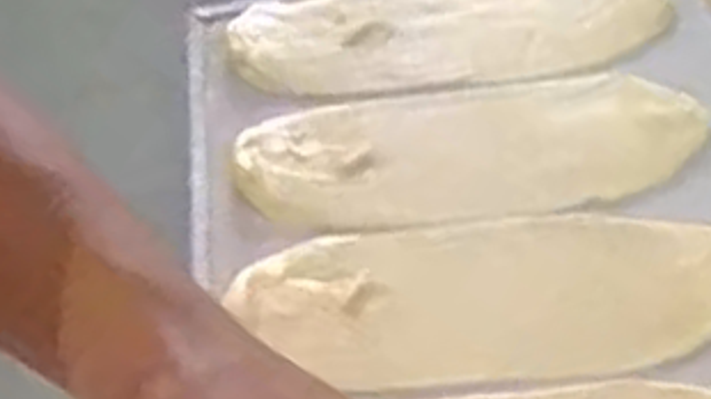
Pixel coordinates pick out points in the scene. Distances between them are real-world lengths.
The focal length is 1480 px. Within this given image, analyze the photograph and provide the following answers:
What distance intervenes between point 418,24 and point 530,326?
216mm

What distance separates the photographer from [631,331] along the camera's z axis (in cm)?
61.9

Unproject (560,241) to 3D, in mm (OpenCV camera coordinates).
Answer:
(91, 19, 651)

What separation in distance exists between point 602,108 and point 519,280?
115mm

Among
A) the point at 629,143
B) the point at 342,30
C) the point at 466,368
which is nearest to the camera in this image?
the point at 466,368

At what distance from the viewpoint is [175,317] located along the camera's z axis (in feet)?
1.41

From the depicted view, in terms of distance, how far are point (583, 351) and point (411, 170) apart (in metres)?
0.13

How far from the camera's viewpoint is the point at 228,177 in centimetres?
69.4

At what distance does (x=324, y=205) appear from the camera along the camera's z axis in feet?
2.23

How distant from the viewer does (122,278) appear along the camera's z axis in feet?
1.42

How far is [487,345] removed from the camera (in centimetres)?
61.8

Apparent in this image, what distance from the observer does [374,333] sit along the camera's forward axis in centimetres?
62.0

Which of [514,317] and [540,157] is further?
[540,157]

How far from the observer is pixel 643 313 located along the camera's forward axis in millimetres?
624

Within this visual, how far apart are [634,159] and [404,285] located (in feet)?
0.42

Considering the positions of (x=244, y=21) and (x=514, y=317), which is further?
(x=244, y=21)

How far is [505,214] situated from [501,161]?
0.04 meters

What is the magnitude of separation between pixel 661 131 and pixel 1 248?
350 mm

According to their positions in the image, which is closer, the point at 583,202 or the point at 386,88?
the point at 583,202

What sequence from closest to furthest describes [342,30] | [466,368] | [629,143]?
[466,368], [629,143], [342,30]

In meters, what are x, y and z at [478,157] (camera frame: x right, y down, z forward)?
(0.058, -0.020, 0.699)

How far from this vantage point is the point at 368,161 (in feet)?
2.29

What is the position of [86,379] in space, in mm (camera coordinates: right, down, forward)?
(-77, 52, 437)
